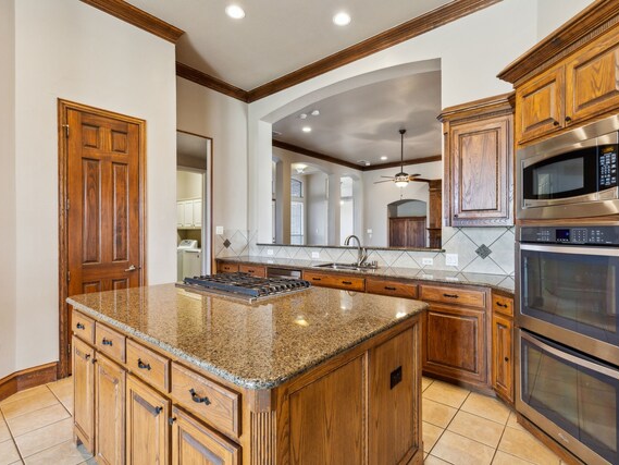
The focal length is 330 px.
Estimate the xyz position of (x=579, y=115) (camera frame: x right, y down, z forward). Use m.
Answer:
(1.39, -0.60, 1.67)

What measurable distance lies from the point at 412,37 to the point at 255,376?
352cm

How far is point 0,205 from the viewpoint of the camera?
2502 millimetres

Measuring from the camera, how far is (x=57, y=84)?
2786 mm

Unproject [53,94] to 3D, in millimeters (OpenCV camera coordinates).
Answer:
(-2065, -1119, 2773)

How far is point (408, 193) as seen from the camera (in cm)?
906

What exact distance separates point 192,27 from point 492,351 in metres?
3.99

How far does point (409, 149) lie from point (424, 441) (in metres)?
6.96

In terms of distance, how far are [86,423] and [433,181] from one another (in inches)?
309

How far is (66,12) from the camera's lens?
9.30 ft

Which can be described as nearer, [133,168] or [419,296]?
[419,296]

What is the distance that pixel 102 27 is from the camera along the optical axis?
302 centimetres

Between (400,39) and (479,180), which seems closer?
(479,180)

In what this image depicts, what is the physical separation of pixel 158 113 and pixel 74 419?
2.68 meters

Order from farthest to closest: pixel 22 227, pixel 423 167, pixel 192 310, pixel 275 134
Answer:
1. pixel 423 167
2. pixel 275 134
3. pixel 22 227
4. pixel 192 310

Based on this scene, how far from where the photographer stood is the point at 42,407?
2.42 meters

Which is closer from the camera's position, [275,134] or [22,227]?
[22,227]

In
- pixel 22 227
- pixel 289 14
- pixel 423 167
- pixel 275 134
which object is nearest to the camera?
pixel 22 227

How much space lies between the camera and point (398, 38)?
3341 millimetres

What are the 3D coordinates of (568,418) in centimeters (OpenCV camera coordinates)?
(139, 100, 174)

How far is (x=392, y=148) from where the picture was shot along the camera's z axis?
7.81 metres

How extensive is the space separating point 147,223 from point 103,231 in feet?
1.21

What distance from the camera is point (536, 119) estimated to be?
77.1 inches
